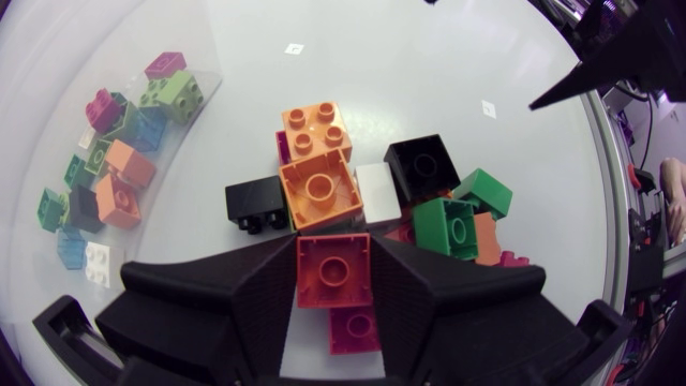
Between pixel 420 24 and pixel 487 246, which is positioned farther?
pixel 420 24

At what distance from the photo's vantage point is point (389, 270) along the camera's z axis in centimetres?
7.0

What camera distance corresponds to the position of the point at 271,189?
124 millimetres

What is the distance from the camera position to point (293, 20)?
0.759 ft

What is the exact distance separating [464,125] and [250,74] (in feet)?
0.633

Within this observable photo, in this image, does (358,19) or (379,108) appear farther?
(358,19)

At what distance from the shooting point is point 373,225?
124 mm

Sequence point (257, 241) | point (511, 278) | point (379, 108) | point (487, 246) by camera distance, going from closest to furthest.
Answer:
point (511, 278) < point (487, 246) < point (257, 241) < point (379, 108)

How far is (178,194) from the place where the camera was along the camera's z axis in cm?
15.3

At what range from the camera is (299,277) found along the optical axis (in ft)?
0.322

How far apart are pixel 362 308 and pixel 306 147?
0.291 feet

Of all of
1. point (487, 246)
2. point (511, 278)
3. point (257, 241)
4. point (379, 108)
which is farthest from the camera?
point (379, 108)

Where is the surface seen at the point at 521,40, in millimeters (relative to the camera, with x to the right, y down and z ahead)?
(308, -220, 260)

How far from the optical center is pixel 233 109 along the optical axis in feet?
0.595

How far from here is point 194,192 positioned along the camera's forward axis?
0.506ft

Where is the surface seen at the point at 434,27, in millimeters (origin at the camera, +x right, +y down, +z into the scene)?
(125, -181, 239)

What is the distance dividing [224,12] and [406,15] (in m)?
0.235

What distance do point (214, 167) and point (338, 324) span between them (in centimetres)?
13.2

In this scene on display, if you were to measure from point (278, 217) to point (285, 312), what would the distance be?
0.058 meters

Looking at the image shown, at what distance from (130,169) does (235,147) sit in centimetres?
8.0

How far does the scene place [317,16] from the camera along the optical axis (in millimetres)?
235

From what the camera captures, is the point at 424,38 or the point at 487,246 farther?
the point at 424,38

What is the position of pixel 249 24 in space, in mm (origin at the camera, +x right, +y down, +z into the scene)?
(-97, -174, 230)
